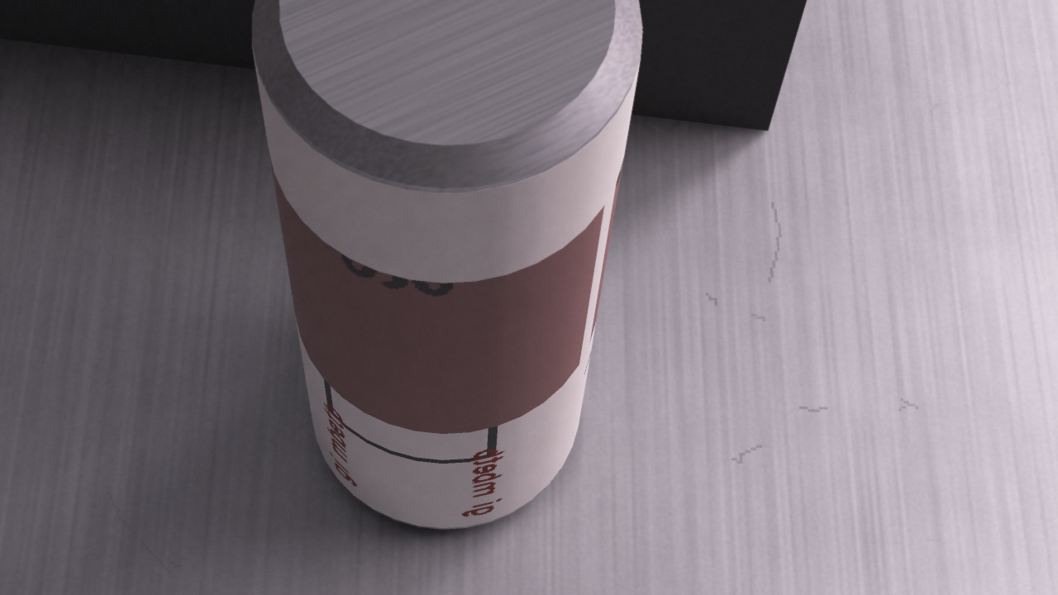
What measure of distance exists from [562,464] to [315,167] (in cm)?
12.5

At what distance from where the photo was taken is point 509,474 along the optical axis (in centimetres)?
32.3

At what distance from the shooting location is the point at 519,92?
0.231m

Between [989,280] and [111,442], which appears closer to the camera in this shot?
[111,442]

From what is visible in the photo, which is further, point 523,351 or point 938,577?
point 938,577

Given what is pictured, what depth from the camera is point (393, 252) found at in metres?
0.245

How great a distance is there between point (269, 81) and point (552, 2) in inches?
1.55

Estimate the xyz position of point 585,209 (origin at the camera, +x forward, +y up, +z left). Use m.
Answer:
(0.251, 0.012, -0.008)

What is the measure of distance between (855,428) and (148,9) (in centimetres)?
17.2

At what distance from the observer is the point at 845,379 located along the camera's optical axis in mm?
363

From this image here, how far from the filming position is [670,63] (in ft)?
1.223

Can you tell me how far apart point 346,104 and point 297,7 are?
0.055 ft

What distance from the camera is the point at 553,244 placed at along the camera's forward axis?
0.826ft

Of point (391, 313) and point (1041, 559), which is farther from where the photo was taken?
point (1041, 559)

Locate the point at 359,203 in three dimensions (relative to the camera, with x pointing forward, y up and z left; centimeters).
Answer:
(23.7, 1.3, 2.3)

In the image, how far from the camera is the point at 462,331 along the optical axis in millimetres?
265

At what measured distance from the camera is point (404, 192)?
0.755 ft
